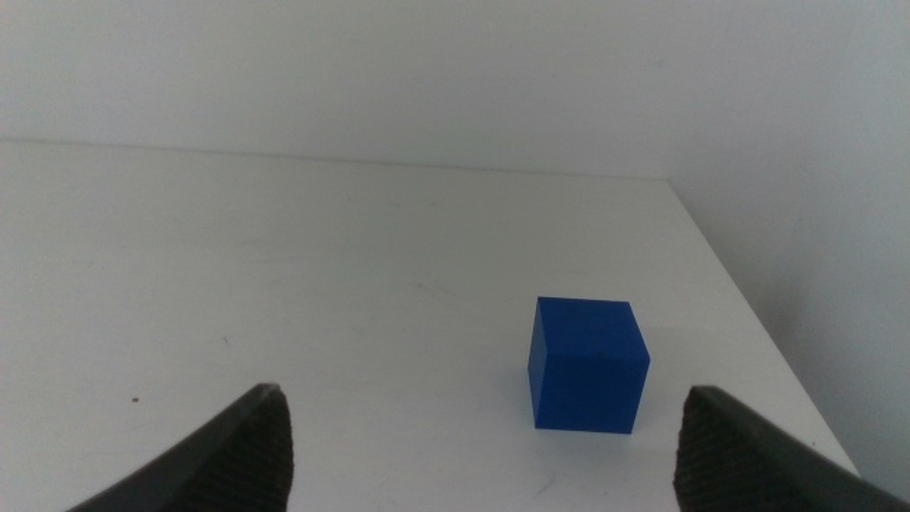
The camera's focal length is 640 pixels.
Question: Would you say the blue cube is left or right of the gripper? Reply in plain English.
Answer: Pretty sure it's right.

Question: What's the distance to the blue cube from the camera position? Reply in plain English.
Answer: It's 31.5 cm away.

